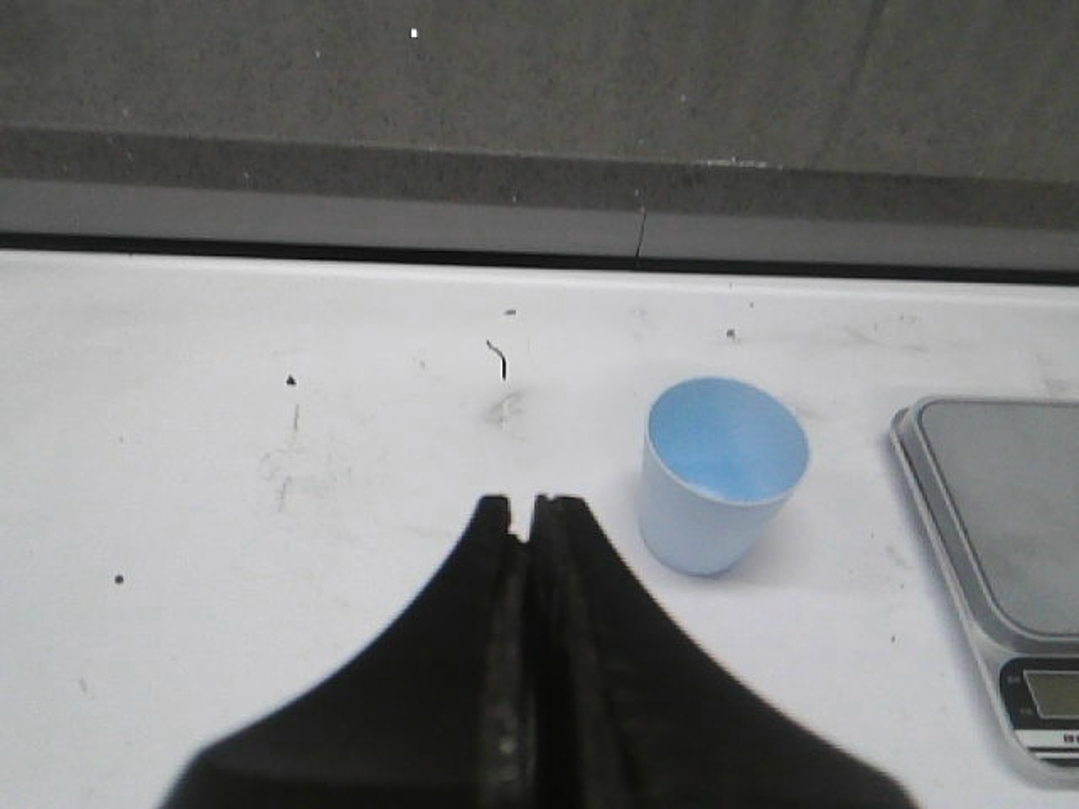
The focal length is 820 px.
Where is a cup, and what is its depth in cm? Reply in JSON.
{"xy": [720, 472], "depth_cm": 44.9}
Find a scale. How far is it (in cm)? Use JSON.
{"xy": [997, 557], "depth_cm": 39.9}
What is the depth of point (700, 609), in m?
0.414
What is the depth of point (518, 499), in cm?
44.9
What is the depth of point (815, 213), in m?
0.547
